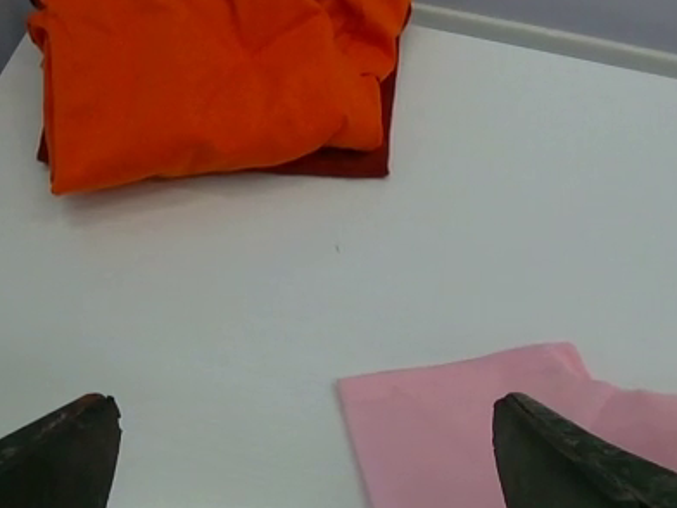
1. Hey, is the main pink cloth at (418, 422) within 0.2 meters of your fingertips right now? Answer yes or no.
no
